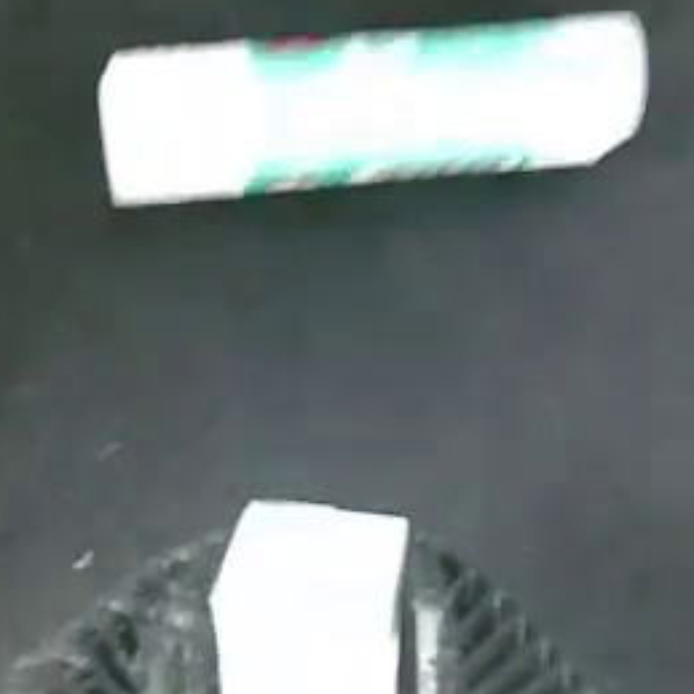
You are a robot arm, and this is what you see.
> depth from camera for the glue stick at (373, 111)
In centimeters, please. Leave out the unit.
20.1
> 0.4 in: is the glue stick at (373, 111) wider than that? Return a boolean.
True
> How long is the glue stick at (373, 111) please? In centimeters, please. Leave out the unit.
9.5
